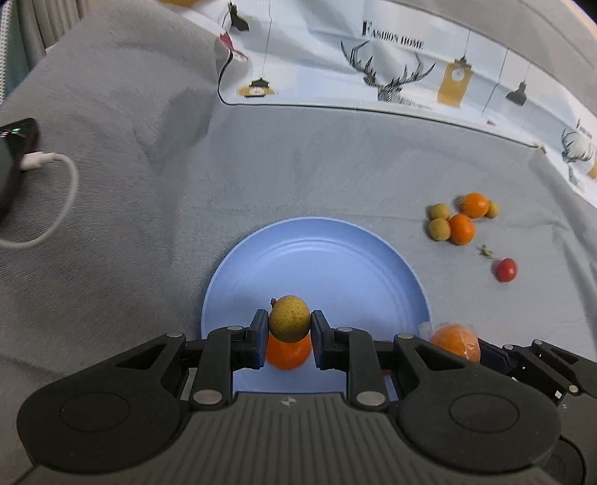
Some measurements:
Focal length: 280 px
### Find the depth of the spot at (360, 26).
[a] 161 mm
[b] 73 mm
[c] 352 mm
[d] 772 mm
c

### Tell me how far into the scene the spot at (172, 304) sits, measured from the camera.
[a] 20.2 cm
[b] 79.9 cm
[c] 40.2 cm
a

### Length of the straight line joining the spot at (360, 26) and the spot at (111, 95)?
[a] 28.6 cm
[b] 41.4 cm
b

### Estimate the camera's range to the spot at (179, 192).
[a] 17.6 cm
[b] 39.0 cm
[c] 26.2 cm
c

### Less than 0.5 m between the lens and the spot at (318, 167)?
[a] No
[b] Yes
b

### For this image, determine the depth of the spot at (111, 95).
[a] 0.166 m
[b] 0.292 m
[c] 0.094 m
a

